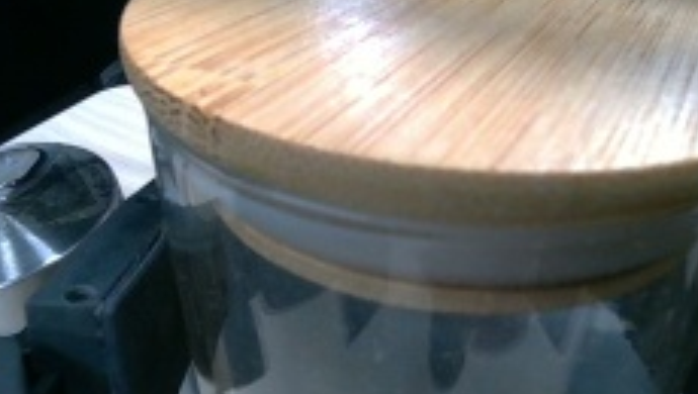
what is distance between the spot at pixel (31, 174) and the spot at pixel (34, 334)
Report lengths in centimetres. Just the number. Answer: 10.3
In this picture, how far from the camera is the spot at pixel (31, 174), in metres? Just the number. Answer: 0.160
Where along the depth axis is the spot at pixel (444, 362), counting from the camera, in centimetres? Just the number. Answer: 5.4
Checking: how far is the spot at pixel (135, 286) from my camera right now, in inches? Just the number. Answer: 2.8
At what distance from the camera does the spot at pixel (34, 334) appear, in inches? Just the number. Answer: 2.7
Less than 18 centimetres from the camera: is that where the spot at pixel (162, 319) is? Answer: yes
